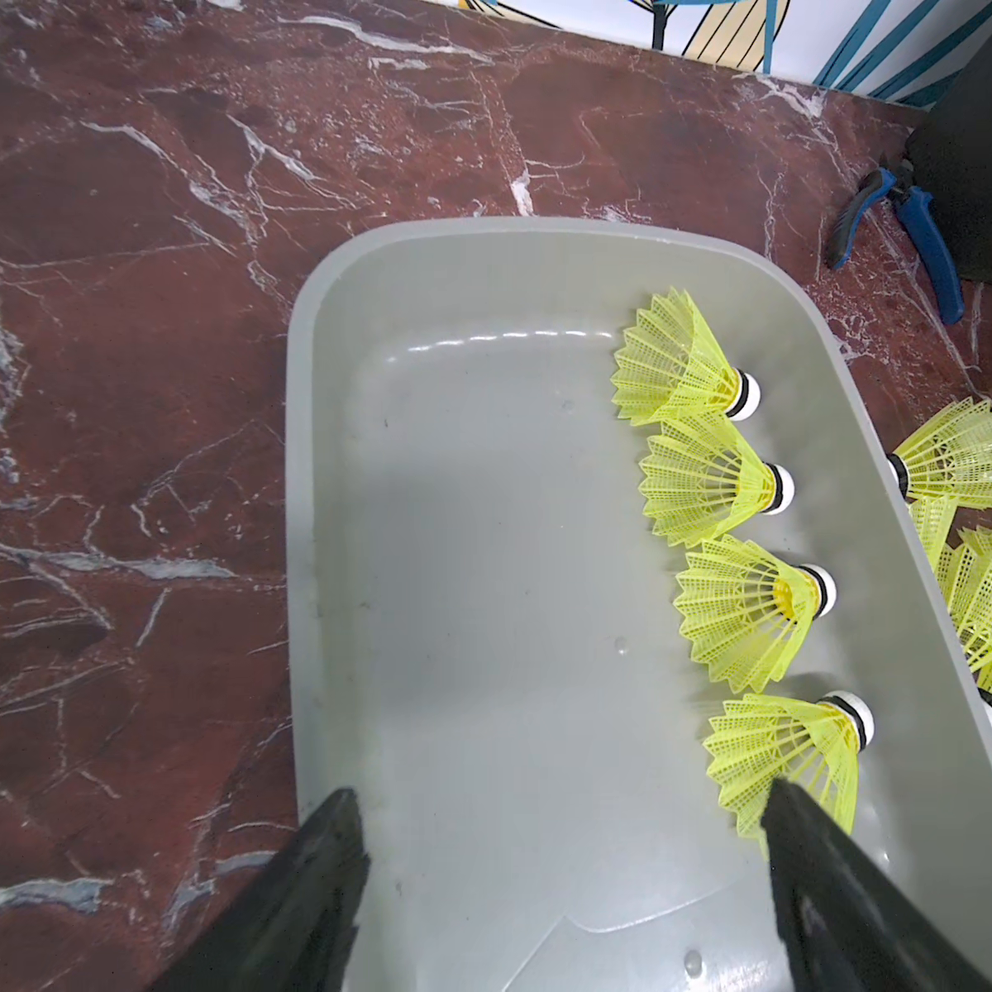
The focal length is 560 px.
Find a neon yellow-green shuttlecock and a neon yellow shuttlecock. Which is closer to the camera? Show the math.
Neon yellow-green shuttlecock: pixel (960, 456), depth ≈ 31.3 cm
Neon yellow shuttlecock: pixel (674, 377), depth ≈ 27.8 cm
Comparison: 27.8 < 31.3
Answer: neon yellow shuttlecock
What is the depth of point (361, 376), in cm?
26.3
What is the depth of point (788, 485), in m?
0.29
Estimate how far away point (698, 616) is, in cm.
26.9
